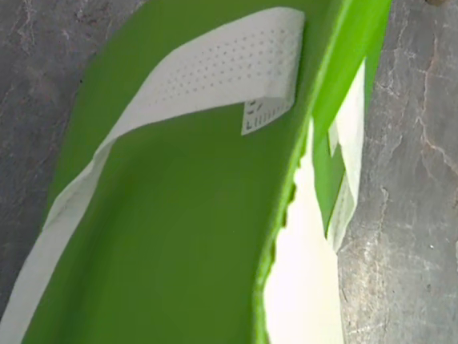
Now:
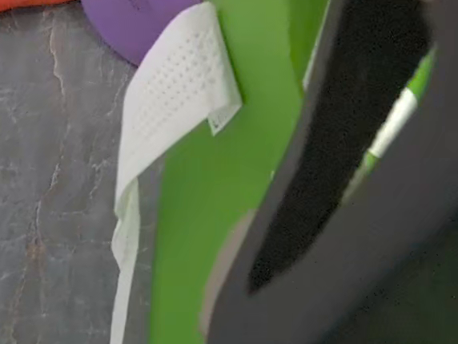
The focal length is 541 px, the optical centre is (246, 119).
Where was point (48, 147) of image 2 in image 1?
out of view
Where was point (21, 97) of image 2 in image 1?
out of view
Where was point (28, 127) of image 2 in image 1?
out of view
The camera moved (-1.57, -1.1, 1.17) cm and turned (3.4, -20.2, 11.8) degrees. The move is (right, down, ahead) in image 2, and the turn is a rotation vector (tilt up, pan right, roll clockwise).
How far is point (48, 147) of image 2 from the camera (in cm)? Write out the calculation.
Match in image 1: out of view, so can't triangulate
Depth by eye ≈ 33.9 cm
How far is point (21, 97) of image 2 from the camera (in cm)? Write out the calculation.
Match in image 1: out of view, so can't triangulate
Depth by eye ≈ 35.2 cm
